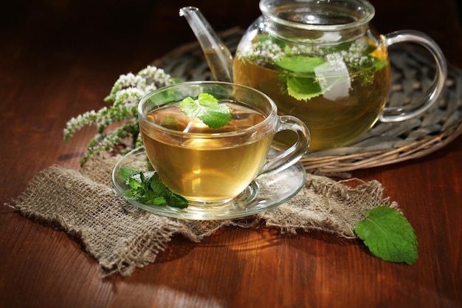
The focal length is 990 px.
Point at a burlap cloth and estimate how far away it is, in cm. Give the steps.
Position in the image: (152, 231)
Endpoints: (7, 204), (397, 204)
Size in pixels = 397 - 7 = 390 px
Physical size ~ 28.3 cm
Distance = focal length * physical size / size in pixels = 990 * 28.3 / 390 = 71.8 cm
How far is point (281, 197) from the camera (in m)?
0.721
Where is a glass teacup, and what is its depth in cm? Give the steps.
Position in the image: (219, 148)
Endpoints: (142, 137), (308, 145)
Size in pixels = sqrt((308 - 142)**2 + (145 - 137)**2) = 166 px
Physical size ~ 11.9 cm
Distance = focal length * physical size / size in pixels = 990 * 11.9 / 166 = 71.0 cm
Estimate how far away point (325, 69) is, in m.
0.776
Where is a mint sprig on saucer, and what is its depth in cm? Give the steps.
Position in the image: (150, 189)
Endpoints: (119, 173), (187, 207)
Size in pixels = sqrt((187 - 119)**2 + (207 - 173)**2) = 76 px
Physical size ~ 5.4 cm
Distance = focal length * physical size / size in pixels = 990 * 5.4 / 76 = 70.3 cm
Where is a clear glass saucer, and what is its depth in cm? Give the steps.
Position in the image: (227, 210)
Endpoints: (115, 188), (295, 194)
Size in pixels = sqrt((295 - 115)**2 + (194 - 188)**2) = 180 px
Physical size ~ 13.3 cm
Distance = focal length * physical size / size in pixels = 990 * 13.3 / 180 = 73.2 cm
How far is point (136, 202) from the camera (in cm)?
70.7
